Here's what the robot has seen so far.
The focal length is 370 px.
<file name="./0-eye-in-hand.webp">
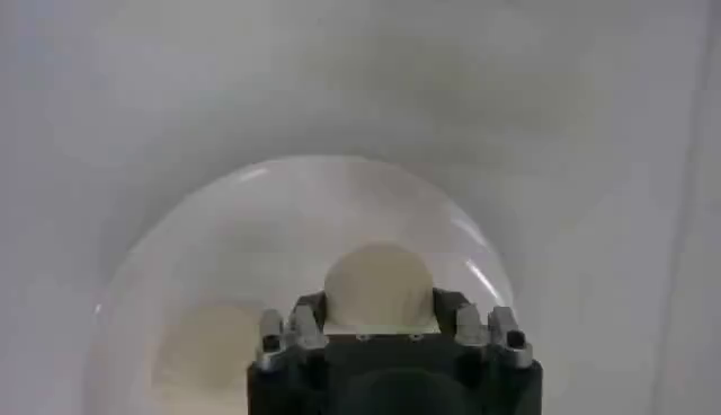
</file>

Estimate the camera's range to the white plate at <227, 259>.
254 mm
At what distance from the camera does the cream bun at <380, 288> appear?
182 mm
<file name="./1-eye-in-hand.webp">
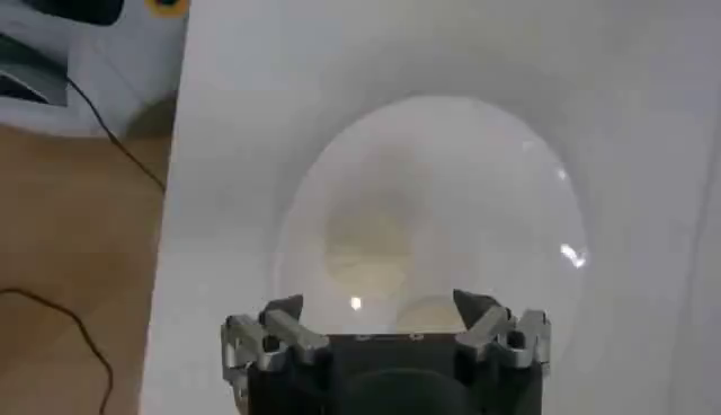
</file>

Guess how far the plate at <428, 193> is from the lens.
354 mm
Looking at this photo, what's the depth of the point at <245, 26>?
315 mm
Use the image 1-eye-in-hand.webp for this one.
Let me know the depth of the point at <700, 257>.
433 mm
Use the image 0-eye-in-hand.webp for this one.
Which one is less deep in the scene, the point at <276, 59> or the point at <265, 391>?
the point at <265, 391>
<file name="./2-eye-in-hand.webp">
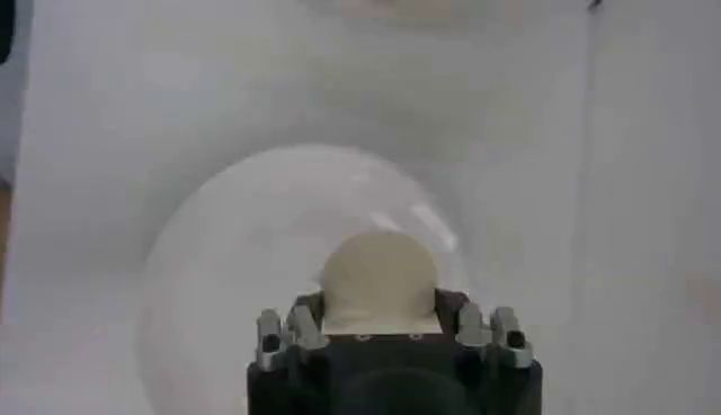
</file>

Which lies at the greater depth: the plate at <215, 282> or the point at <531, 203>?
the point at <531, 203>
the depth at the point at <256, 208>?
331 mm
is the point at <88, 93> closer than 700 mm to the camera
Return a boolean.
true
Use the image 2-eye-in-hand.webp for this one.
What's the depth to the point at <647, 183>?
400 mm
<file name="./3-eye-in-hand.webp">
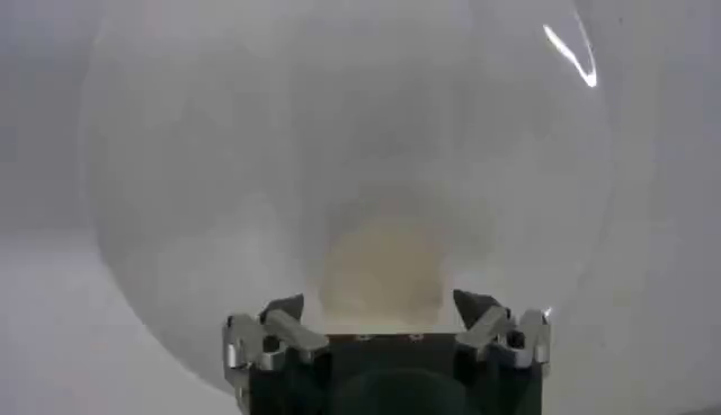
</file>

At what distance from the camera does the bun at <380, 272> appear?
237 mm
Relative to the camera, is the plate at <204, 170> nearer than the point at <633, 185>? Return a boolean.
true
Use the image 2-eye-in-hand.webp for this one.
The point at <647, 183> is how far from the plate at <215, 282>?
459 mm
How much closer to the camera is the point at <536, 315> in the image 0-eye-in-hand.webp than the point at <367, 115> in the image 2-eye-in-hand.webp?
58 mm
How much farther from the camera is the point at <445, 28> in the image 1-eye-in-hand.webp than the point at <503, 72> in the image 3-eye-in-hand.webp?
117 mm
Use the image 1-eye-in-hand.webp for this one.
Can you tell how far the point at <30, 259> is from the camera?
903 mm
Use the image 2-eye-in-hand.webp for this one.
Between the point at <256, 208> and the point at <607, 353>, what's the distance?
427 mm
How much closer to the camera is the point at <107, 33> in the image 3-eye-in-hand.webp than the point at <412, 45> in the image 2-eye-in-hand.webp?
215 mm
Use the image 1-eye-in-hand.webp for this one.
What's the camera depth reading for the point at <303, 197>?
314 mm
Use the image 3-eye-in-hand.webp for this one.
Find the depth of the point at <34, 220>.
197 mm
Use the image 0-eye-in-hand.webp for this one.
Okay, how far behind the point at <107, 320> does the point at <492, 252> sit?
48 mm
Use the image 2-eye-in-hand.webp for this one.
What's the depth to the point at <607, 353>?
423 mm
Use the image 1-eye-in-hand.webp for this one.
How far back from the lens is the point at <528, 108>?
377 mm
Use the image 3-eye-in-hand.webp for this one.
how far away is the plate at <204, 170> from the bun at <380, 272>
122 mm
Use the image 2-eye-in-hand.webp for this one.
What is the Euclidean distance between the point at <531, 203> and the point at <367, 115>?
224 mm
